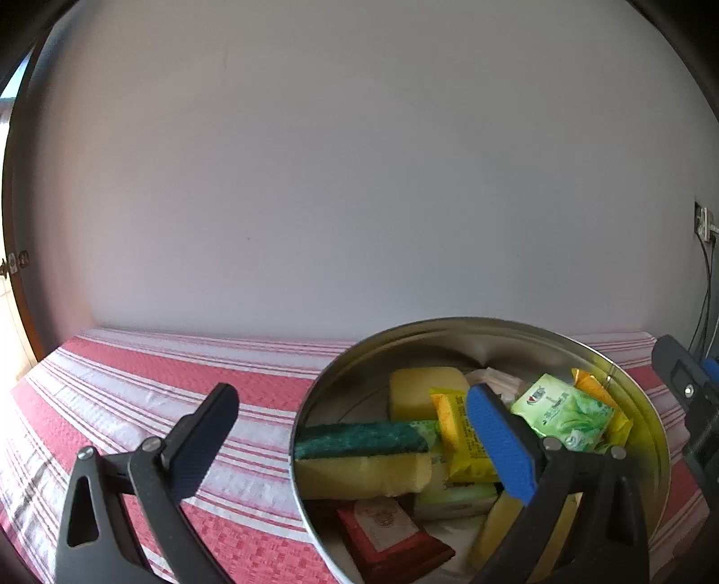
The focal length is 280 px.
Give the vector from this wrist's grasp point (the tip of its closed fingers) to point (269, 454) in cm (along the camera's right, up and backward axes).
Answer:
(-6.7, -8.5, -6.3)

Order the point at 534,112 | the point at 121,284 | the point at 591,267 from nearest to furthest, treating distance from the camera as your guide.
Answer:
the point at 534,112 → the point at 591,267 → the point at 121,284

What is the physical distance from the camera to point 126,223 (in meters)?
0.28

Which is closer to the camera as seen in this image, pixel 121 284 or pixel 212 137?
pixel 212 137

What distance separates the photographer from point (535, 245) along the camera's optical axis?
263mm

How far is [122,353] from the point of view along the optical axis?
0.31 metres

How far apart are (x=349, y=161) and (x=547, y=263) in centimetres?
25.2

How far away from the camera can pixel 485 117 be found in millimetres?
211

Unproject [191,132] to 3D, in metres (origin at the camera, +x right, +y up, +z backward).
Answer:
(-0.189, 0.203, -0.235)

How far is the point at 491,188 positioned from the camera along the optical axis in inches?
9.61

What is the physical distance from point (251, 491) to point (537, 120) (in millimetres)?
436

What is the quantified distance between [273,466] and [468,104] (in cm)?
37.3

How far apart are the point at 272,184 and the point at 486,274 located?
251 millimetres

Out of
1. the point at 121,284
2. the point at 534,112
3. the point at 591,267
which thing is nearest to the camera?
the point at 534,112

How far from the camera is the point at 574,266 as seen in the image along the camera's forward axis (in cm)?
26.6

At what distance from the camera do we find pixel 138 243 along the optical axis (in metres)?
0.29

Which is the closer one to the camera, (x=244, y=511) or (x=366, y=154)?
(x=244, y=511)

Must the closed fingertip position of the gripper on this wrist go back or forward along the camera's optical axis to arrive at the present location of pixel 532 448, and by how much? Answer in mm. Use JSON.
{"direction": "back", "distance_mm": 76}

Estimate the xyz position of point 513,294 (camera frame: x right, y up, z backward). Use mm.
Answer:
(189, 15, -290)

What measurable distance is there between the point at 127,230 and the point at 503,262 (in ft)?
1.61

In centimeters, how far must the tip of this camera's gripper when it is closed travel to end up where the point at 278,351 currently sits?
22.5

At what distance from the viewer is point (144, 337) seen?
35.4cm

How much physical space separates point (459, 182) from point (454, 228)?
4.9cm

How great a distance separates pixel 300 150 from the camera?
0.24m

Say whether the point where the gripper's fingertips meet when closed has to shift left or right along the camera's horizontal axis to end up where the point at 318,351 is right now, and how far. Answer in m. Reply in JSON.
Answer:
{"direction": "left", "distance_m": 0.042}

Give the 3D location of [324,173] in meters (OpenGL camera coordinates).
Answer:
(-0.029, 0.133, -0.255)

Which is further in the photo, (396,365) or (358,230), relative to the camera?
(358,230)
